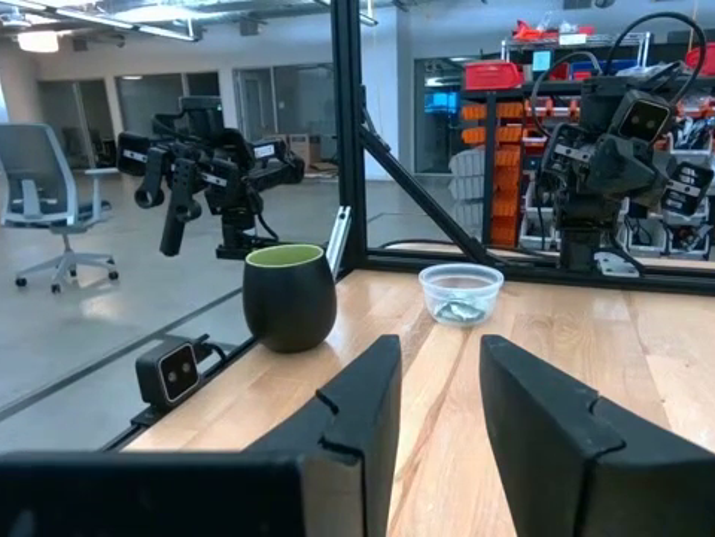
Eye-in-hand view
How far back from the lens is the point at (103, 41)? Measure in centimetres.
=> around 545.5 cm
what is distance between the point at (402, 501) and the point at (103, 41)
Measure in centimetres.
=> around 641.5 cm
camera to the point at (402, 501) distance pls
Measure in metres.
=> around 0.320 m
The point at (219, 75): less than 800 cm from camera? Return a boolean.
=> true
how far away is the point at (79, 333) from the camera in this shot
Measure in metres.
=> around 2.769 m
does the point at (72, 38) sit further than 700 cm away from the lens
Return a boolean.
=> false
